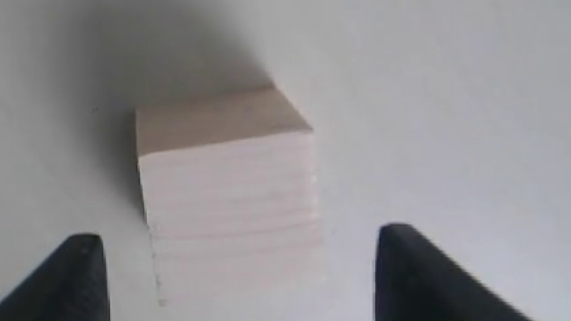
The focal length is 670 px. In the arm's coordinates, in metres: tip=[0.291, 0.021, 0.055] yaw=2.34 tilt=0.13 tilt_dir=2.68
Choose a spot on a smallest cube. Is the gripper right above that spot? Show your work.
Smallest cube: at (225, 161)
Spot straight below the gripper: (219, 204)
Error right in the image ≈ 0.001 m
Error up in the image ≈ 0.010 m
Image right, in the arm's axes = (cos(yaw), sin(yaw)) = (cos(2.34), sin(2.34)) = (-0.696, 0.718)
Image up, in the arm's axes = (-sin(yaw), cos(yaw)) = (-0.718, -0.696)
Move = error right · image right + error up · image up = 0.001 · (-0.696, 0.718) + 0.010 · (-0.718, -0.696) = (-0.008, -0.006) m
Target = tip + move = (0.291, 0.021) + (-0.008, -0.006) = (0.283, 0.015) m
Distance to move = √((-0.008)² + (-0.006)²) = 0.010 m
Lined up (within 0.02 m)? 0.010 < 0.02, so yes
